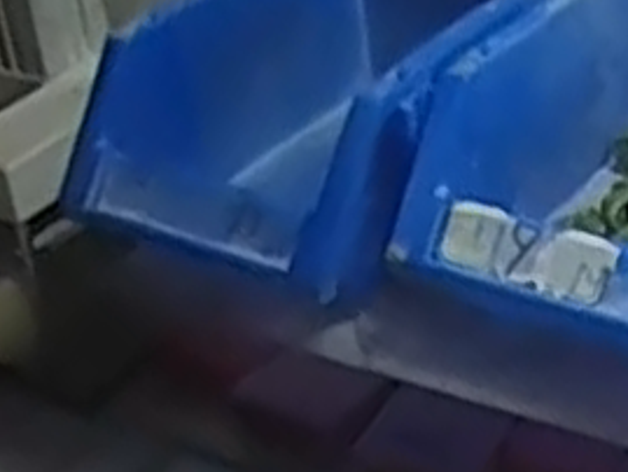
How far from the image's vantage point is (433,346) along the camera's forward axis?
0.507m

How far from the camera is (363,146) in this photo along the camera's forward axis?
19.22 inches

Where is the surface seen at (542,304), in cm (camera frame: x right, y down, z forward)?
(7.0, 2.1, 46.9)

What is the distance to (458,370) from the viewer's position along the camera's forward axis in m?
0.495

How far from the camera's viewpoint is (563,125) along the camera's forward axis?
55.0cm

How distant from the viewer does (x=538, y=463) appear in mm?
584

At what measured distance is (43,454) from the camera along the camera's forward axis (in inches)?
25.57

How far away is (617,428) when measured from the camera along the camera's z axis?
46.5cm

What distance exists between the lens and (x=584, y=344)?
1.555ft

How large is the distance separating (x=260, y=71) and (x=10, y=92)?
6.31 inches

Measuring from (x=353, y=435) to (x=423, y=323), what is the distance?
4.61 inches

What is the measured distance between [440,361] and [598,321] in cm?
6.1

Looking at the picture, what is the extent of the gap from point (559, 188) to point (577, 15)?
2.46 inches

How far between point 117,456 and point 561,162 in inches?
8.48

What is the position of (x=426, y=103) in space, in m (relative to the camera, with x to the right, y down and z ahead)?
(0.036, -0.042, 0.495)

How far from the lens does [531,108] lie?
528 millimetres

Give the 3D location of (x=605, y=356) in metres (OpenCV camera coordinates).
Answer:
(0.089, 0.037, 0.470)

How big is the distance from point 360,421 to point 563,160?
0.452ft

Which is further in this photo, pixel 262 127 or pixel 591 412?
pixel 262 127
